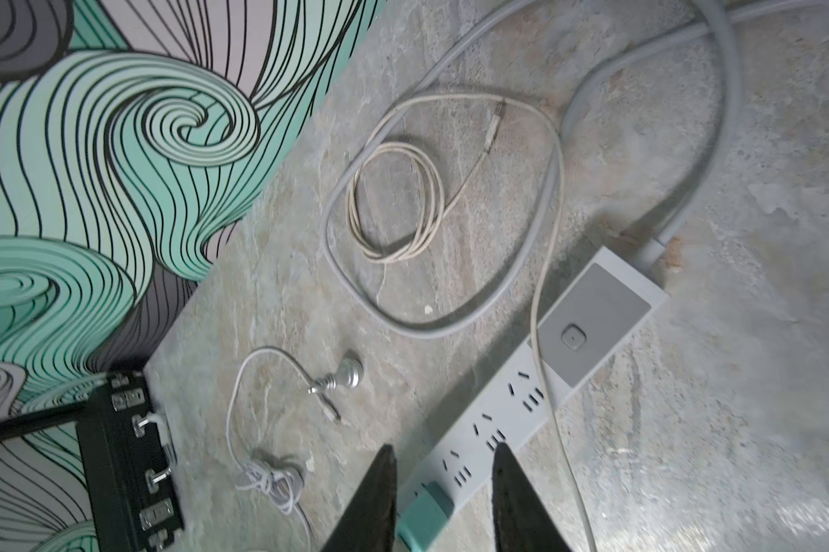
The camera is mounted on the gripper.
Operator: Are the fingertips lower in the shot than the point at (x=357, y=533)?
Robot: No.
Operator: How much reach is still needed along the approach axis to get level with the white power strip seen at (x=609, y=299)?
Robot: Close to 10.4 cm.
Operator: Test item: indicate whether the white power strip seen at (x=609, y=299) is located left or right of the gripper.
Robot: Going by the photo, right.
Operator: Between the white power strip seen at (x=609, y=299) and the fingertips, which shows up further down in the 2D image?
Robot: The fingertips are further down in the 2D image.
